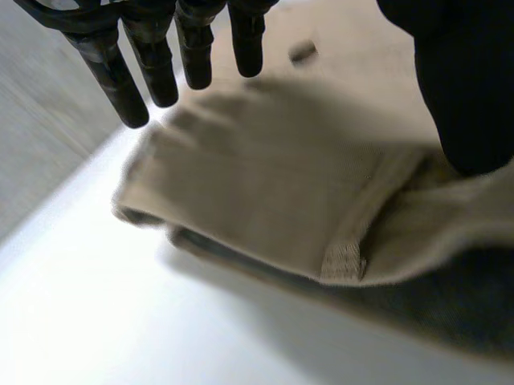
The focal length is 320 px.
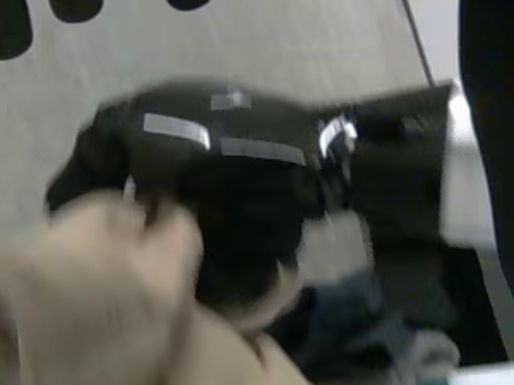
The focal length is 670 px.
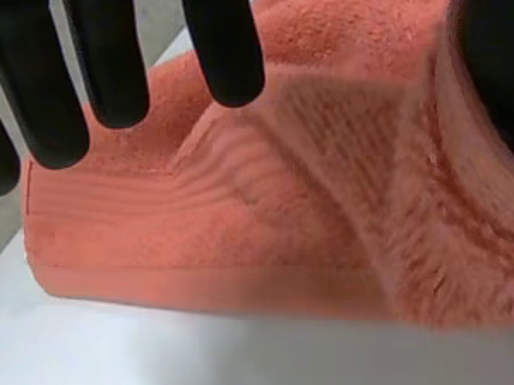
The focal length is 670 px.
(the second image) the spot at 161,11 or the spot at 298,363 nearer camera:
The spot at 298,363
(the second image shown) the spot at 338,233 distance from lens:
163.6 cm
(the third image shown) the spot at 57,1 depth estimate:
60.6 cm
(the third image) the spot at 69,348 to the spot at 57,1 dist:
40.2 cm
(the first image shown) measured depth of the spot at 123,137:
49.8 cm
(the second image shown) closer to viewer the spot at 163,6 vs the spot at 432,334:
The spot at 432,334
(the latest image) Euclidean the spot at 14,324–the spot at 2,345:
1.5 cm
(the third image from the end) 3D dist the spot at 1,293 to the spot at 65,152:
29.4 cm
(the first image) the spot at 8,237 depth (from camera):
48.3 cm
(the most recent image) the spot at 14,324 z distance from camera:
38.7 cm
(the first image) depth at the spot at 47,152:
53.8 cm
